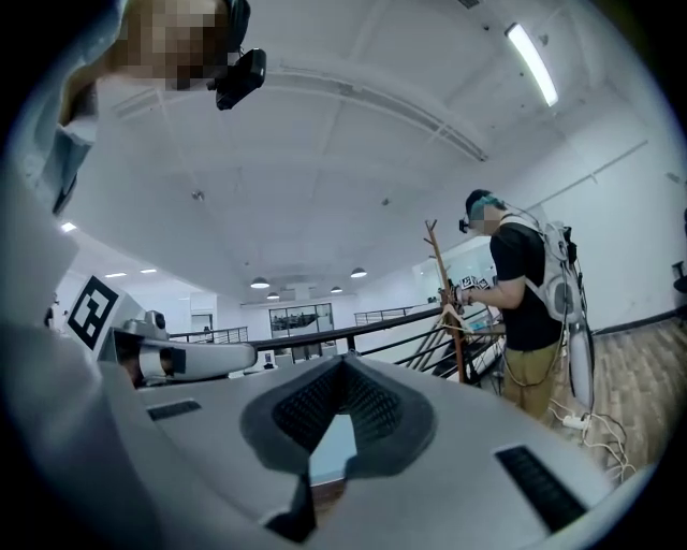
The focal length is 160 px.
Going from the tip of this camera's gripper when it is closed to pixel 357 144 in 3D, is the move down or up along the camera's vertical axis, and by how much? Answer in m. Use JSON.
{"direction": "up", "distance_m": 2.194}

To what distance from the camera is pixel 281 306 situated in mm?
6367

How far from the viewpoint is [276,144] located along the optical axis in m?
1.974

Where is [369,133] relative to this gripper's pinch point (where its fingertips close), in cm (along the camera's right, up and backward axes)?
(37.2, 225.2, -190.2)

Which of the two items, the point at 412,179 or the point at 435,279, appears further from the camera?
the point at 435,279

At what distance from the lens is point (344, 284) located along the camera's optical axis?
7.208m

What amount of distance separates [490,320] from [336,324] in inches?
229.39

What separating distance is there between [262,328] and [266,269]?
94.27 inches

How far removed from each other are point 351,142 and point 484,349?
3877 millimetres

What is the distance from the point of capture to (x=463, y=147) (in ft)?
6.609

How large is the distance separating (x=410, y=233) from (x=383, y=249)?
4.558 feet

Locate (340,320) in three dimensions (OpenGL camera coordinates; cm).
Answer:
(-22.5, -189.4, -671.4)

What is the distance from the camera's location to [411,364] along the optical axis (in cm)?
306.7

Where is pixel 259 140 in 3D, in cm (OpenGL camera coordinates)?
(-129.6, 202.8, -181.7)

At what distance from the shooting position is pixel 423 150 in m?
2.330

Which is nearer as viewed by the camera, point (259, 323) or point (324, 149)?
point (324, 149)

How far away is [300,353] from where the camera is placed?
709.3 centimetres

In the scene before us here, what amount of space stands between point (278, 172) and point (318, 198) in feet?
3.512

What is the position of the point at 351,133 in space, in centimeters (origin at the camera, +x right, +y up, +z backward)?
(8.2, 216.9, -199.5)

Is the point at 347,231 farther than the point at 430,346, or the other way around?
the point at 347,231

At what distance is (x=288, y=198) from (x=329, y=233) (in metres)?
1.902

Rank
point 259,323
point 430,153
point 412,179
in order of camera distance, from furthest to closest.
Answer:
1. point 259,323
2. point 412,179
3. point 430,153

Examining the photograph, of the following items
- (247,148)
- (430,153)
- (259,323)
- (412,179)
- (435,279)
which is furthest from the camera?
(259,323)

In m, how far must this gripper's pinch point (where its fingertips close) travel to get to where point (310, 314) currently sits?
6.764

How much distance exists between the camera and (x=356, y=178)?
2976 mm

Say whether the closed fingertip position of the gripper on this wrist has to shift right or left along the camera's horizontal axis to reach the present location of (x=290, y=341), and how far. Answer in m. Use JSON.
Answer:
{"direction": "left", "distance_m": 0.407}

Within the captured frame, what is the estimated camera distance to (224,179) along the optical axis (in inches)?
90.23
